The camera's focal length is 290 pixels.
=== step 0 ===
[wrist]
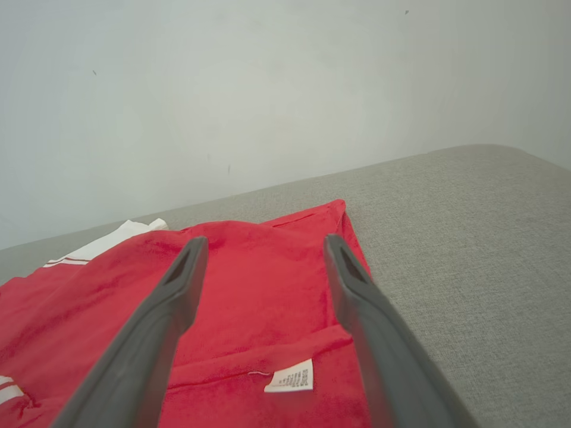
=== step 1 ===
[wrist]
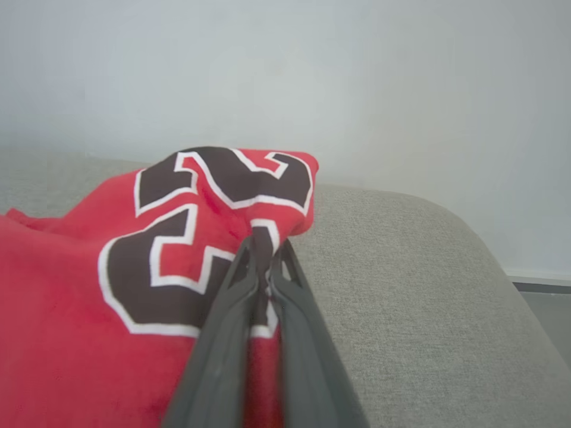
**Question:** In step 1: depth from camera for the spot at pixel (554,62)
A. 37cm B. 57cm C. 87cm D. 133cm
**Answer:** A

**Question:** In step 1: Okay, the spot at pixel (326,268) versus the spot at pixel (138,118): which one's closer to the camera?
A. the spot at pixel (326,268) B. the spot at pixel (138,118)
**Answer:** A

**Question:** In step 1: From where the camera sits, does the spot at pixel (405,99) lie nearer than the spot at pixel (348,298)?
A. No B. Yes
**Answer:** A

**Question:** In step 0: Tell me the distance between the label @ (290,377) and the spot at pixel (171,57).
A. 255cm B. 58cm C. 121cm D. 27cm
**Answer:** B

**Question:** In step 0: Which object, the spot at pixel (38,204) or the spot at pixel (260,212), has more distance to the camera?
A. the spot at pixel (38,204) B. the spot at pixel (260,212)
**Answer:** A

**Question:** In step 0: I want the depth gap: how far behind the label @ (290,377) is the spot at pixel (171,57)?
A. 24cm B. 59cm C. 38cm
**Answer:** C

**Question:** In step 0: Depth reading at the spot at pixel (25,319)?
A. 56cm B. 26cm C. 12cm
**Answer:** B

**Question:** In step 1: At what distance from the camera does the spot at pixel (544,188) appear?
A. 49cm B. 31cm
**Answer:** A

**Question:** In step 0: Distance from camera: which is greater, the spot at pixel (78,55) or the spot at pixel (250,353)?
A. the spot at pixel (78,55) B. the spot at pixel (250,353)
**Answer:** A

